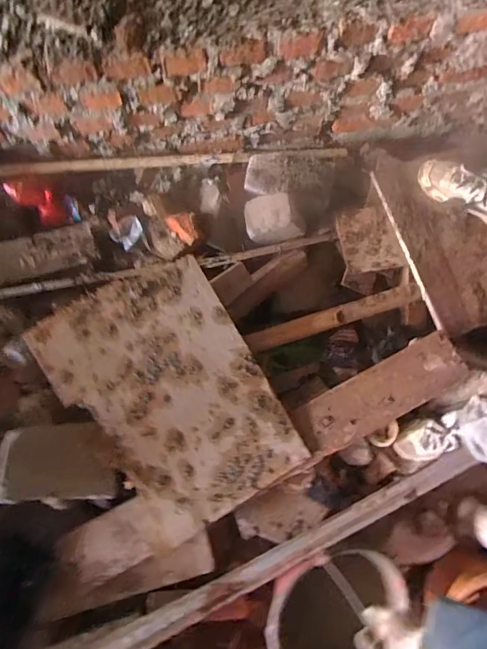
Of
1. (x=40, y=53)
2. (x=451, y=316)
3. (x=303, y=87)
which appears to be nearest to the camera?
(x=40, y=53)

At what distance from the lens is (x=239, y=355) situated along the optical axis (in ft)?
2.67

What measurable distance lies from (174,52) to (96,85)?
0.527 feet

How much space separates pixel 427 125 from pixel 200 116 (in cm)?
56.2

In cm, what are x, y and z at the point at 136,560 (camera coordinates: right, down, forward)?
(-20.9, 46.0, 80.0)

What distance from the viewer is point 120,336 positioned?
788 millimetres

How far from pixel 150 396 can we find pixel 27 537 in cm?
37.9

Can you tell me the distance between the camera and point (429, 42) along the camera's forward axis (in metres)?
0.78

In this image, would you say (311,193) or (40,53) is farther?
(311,193)

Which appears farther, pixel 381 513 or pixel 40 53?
pixel 381 513

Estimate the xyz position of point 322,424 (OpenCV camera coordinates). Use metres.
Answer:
(0.161, 0.203, 0.834)

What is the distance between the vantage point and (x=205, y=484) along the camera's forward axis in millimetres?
788

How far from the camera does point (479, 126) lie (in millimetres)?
1066

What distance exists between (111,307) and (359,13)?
27.52 inches

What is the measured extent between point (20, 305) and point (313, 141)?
790 millimetres

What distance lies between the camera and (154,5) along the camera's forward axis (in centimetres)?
73.1

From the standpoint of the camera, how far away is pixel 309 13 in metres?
0.74

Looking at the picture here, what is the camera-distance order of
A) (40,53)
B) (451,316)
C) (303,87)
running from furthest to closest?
(451,316)
(303,87)
(40,53)

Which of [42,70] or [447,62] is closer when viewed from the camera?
[42,70]

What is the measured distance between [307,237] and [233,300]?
246 millimetres

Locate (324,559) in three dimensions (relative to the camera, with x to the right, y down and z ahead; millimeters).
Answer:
(147, 424, 739)

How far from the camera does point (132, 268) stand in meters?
0.97

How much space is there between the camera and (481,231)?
0.99m
